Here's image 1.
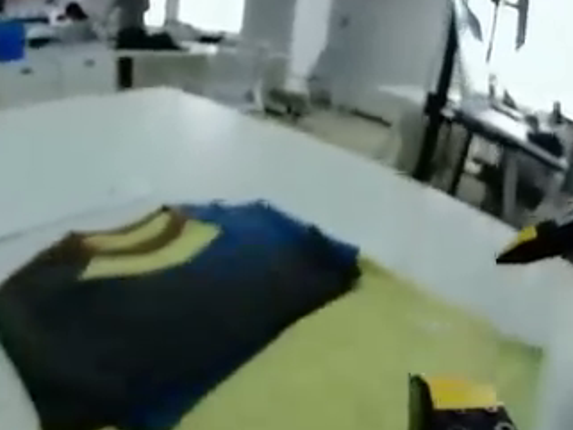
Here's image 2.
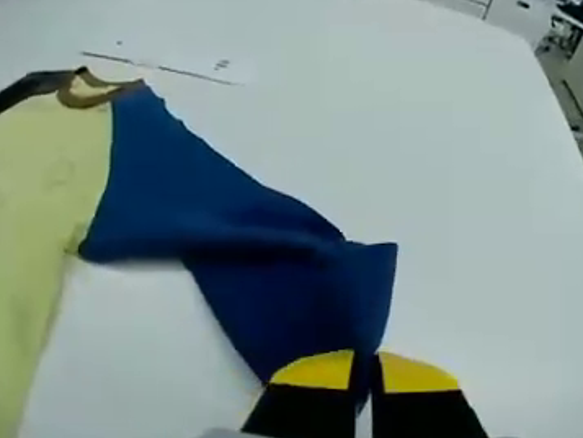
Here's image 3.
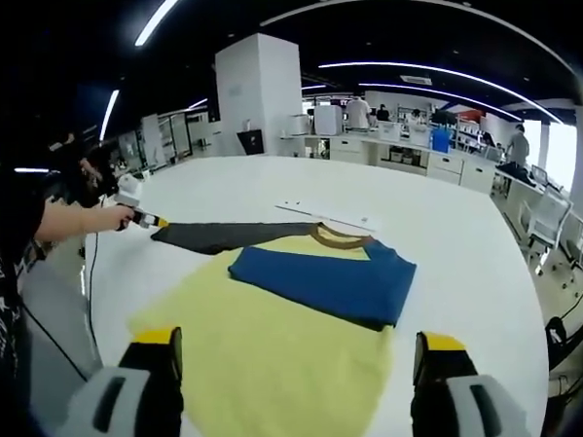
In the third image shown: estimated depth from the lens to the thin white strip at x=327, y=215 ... 0.52 m
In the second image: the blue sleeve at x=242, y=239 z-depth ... 0.23 m
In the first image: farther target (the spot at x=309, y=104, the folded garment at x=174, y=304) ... the spot at x=309, y=104
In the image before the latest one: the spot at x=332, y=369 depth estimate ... 0.10 m
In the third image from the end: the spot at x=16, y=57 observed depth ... 1.71 m
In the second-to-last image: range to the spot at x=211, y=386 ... 0.18 m
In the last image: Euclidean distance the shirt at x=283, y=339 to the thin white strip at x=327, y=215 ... 0.35 m
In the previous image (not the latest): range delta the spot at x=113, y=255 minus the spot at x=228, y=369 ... 0.04 m
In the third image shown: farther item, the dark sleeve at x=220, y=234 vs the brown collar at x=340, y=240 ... the dark sleeve
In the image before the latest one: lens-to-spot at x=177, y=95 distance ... 0.35 m
